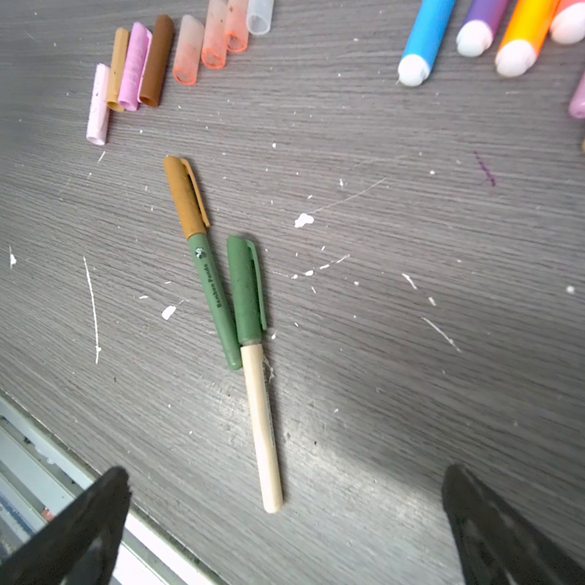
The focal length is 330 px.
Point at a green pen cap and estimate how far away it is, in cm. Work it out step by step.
Pixel: (243, 250)
Endpoints: (240, 237), (253, 344)
Span in the image = √((253 - 240)² + (344 - 237)²) = 108 px
True span ≈ 5.7 cm
Depth = focal length × true span / span in the image = 330 × 5.7 / 108 = 17.4 cm
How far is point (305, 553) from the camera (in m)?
0.164
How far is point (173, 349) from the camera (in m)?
0.211
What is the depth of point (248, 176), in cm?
20.1
